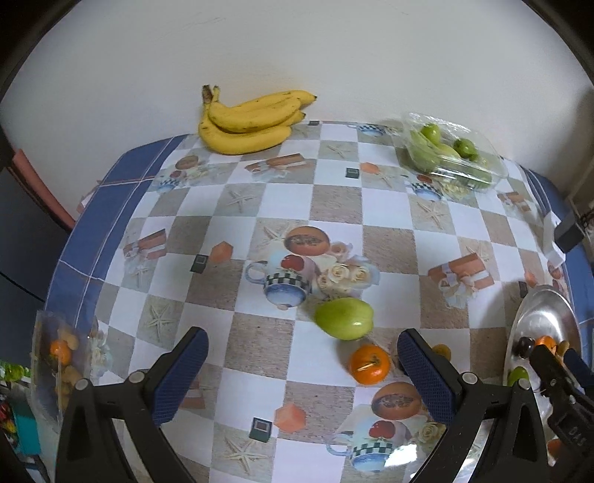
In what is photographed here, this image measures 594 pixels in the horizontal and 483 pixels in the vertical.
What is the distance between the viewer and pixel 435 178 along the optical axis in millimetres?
297

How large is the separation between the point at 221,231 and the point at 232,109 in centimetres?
22.9

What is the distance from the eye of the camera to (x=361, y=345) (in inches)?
8.06

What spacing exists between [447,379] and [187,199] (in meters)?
0.365

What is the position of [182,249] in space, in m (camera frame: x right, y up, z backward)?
(-0.156, 0.016, -0.272)

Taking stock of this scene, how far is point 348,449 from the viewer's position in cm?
15.6

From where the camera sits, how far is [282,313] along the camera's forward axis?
0.226m

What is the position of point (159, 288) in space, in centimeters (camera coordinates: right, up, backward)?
(-17.9, -3.4, -24.9)

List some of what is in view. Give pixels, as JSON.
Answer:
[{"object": "pale wall", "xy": [297, 48]}]

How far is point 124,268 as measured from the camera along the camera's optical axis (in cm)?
26.8

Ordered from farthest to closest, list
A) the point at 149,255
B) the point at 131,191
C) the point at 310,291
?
the point at 131,191, the point at 149,255, the point at 310,291

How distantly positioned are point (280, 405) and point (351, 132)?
1.391 feet

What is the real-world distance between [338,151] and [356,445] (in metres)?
0.392

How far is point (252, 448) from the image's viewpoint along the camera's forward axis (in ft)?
0.533

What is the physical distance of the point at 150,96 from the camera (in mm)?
331

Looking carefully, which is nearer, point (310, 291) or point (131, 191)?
point (310, 291)

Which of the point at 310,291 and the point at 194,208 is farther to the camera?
the point at 194,208

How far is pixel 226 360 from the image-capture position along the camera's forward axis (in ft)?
0.678
